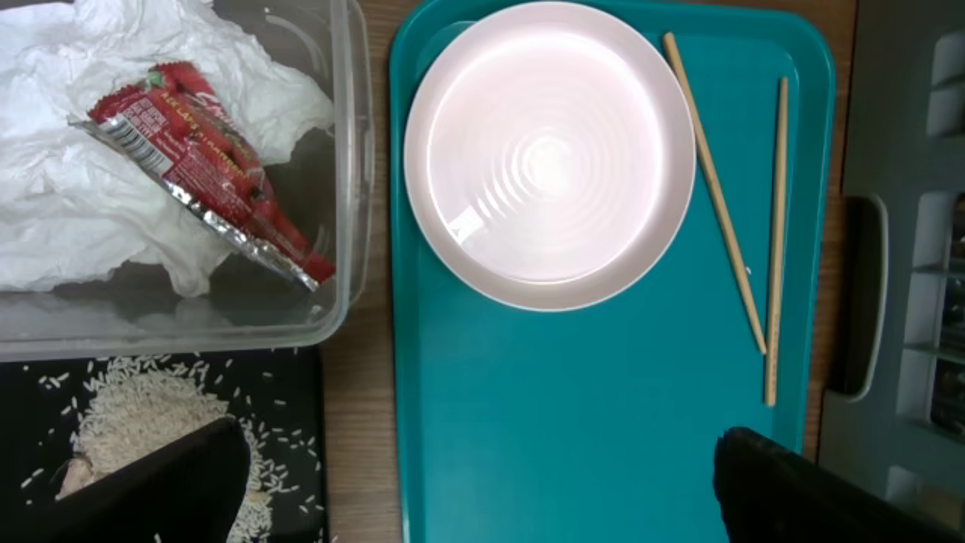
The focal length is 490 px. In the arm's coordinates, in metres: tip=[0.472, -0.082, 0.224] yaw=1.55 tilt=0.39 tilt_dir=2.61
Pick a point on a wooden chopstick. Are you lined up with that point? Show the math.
Wooden chopstick: at (739, 266)
Going straight down, the gripper lands at: (411, 284)
Error right in the image ~ 0.234 m
Error up in the image ~ 0.011 m
Image right, in the arm's axes = (cos(yaw), sin(yaw)) = (cos(1.55), sin(1.55)) = (0.021, 1.000)
Image up, in the arm's axes = (-sin(yaw), cos(yaw)) = (-1.000, 0.021)
Move = error right * image right + error up * image up = 0.234 * (0.021, 1.000) + 0.011 * (-1.000, 0.021) = (-0.006, 0.234) m
New position = tip + move = (0.472, -0.082) + (-0.006, 0.234) = (0.466, 0.152) m
Length of the move = sqrt((-0.006)**2 + 0.234**2) = 0.234 m
Lined up (within 0.02 m)? 0.234 >= 0.02, so no
